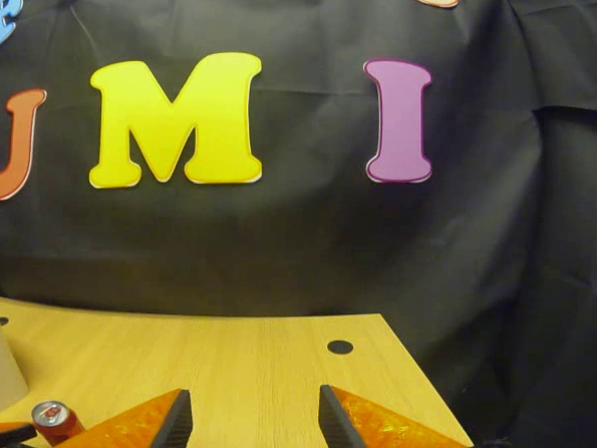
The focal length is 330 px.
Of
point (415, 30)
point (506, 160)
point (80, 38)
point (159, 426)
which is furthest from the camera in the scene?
point (506, 160)

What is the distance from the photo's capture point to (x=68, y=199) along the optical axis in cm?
55.2

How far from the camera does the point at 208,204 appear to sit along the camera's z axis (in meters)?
0.61

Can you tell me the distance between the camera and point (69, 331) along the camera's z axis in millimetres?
544

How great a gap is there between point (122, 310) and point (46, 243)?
26.6 centimetres

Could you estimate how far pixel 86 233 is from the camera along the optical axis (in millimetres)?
579

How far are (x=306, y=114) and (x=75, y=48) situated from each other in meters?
0.56

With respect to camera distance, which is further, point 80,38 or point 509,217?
point 509,217

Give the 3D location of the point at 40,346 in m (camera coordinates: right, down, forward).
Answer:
(-0.537, 0.284, 0.465)

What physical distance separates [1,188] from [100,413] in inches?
23.68

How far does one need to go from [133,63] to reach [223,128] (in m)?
0.26

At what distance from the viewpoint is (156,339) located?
588 millimetres

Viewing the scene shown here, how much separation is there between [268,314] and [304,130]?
0.48 m

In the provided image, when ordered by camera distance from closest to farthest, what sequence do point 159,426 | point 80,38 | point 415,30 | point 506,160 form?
point 159,426 < point 80,38 < point 415,30 < point 506,160

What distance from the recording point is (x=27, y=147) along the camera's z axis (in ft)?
1.64

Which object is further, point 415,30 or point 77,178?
point 415,30

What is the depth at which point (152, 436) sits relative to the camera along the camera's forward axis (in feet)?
0.28

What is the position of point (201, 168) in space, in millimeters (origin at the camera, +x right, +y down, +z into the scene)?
(-183, -124, 586)

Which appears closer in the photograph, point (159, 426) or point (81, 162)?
point (159, 426)

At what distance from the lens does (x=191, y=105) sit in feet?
1.84

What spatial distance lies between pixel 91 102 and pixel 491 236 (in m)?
0.98

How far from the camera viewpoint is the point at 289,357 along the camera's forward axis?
1.909 feet

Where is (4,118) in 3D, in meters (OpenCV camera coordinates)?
(-0.661, -0.310, 0.466)
